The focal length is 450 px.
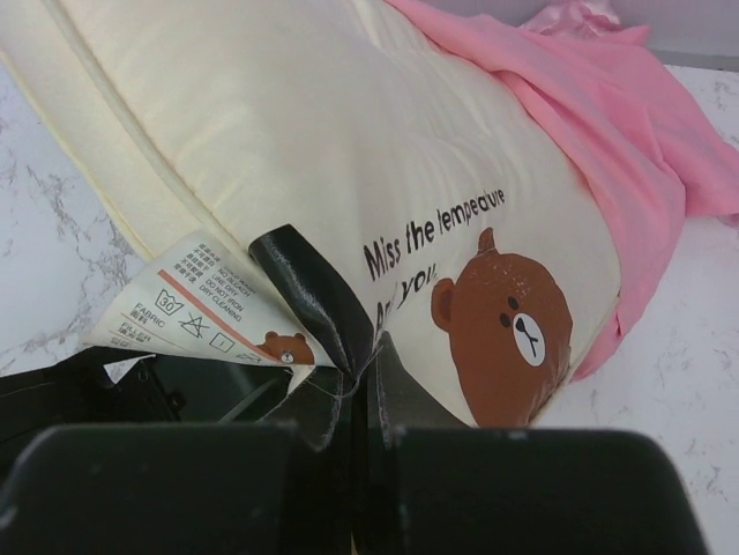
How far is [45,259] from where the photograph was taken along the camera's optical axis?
45.6cm

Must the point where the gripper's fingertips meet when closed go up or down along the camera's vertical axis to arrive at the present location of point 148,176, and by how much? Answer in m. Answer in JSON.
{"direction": "up", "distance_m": 0.052}

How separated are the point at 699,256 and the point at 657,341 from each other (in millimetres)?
109

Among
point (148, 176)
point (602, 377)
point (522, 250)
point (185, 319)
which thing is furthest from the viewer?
point (602, 377)

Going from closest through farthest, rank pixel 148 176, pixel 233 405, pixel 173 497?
pixel 173 497 → pixel 148 176 → pixel 233 405

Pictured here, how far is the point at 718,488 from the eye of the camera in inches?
16.05

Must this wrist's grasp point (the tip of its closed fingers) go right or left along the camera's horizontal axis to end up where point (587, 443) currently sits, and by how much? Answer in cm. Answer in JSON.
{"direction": "right", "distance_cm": 1.8}

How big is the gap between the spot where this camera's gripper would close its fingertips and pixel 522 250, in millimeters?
145

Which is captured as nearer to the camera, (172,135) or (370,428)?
(370,428)

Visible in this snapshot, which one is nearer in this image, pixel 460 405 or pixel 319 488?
pixel 319 488

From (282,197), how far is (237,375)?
73 mm

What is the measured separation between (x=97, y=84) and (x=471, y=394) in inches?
6.94

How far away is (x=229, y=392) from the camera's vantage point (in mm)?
176

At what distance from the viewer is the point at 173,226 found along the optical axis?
136mm

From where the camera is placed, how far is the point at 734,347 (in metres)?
0.444

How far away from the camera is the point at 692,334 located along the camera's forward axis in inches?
17.57

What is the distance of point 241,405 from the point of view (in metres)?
0.173

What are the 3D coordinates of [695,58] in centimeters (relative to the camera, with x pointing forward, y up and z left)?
(54.0, 26.6, -39.7)

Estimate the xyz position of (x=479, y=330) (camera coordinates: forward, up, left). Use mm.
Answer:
(207, -24, -52)

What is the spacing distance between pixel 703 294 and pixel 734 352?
62mm

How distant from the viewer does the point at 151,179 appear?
13.8cm

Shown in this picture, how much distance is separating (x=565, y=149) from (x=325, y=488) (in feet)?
1.143

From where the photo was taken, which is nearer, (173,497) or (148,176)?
(173,497)

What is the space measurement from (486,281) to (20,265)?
472 mm

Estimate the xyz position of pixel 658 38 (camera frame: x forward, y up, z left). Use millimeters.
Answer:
(531, 285, -346)

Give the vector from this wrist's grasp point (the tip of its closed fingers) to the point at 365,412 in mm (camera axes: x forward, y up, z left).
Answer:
(-64, -4, -2)

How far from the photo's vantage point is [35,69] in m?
0.136
